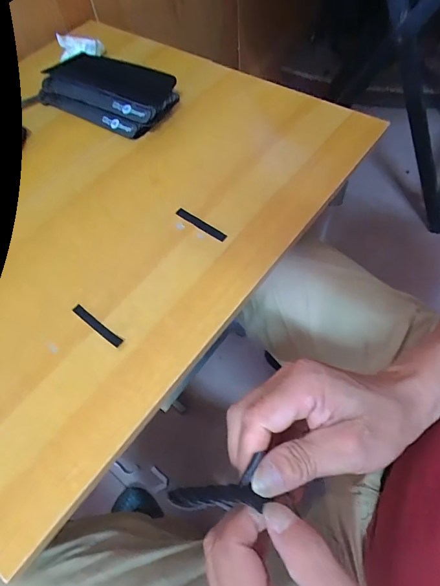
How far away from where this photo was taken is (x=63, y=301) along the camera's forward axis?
0.367 meters

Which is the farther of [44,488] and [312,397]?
[44,488]

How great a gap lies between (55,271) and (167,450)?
51.2 cm

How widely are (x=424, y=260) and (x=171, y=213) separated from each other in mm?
1067

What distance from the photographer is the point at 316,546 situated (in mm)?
179

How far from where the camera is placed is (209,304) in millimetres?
350

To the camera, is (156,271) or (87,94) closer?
(156,271)

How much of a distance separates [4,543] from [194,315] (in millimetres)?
227

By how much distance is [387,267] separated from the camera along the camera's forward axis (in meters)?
1.239

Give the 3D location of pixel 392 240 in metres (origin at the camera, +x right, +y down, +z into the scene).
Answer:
(0.557, -0.168, 1.170)

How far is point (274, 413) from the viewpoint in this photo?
0.214 metres

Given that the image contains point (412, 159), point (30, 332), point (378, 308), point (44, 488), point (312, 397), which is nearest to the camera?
point (312, 397)

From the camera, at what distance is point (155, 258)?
15.12 inches

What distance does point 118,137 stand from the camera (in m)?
0.491

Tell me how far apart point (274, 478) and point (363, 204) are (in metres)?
1.045

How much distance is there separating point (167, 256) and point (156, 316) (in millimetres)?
71

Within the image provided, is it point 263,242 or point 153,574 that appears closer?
point 153,574

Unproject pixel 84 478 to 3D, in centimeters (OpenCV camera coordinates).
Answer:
(-10.7, 14.7, 28.7)

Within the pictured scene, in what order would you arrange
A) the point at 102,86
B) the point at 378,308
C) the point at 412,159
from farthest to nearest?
the point at 412,159, the point at 102,86, the point at 378,308

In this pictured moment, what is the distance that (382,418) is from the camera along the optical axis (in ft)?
0.716

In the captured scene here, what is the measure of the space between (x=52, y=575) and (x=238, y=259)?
30.8cm

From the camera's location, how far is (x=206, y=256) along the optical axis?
0.383 metres

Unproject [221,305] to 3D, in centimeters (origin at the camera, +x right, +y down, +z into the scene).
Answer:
(0.2, 1.2, 34.7)
